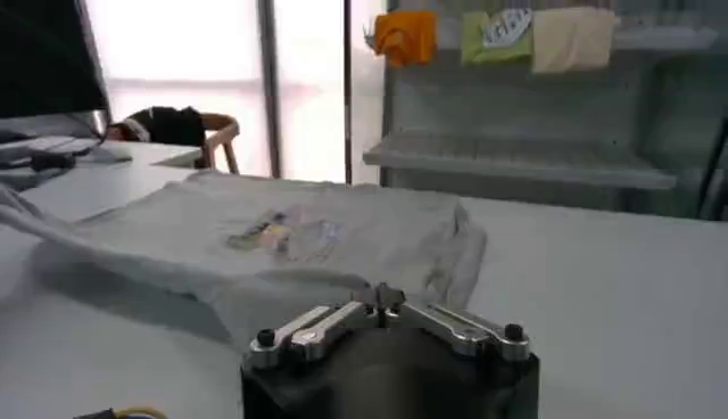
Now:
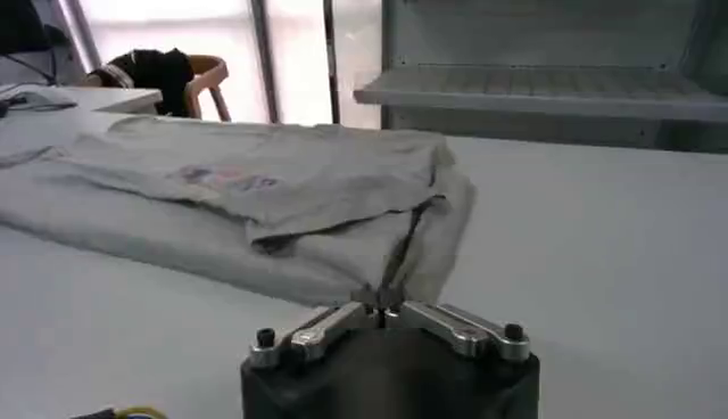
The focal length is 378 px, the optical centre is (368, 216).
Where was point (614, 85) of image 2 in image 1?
[578, 157]
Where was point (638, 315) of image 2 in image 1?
[602, 312]
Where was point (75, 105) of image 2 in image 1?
[132, 158]
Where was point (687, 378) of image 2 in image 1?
[629, 342]
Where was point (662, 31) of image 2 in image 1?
[612, 116]
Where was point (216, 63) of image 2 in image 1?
[229, 121]
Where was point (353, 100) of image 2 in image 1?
[362, 161]
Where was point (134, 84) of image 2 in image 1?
[151, 138]
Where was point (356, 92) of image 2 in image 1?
[364, 154]
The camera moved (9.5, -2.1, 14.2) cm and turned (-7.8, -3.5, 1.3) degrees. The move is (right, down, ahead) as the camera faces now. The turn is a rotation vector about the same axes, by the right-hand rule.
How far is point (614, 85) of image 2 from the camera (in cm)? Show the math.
In image 1: (578, 157)
Lens distortion: small
With the camera's turn undone = (578, 157) rotated by (7.8, 3.5, -1.3) degrees = (615, 94)
Parallax in y = 94 − 85 = 9 px, too small to triangulate
Depth by eye ≈ 98.2 cm
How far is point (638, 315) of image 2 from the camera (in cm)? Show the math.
In image 1: (602, 312)
Lens distortion: small
With the camera's turn undone = (602, 312) rotated by (7.8, 3.5, -1.3) degrees = (631, 256)
Parallax in y = 256 − 315 = -59 px
Pixels from centre = 256 − 216 = 40 px
Depth = (focal length × move down − pixels from centre × move ahead) / parallax = (378 × (-2.1) − 40 × 14.2) / (-59) = (-793.8 − 568) / (-59) = -1361.8 / (-59) = 23.1 cm
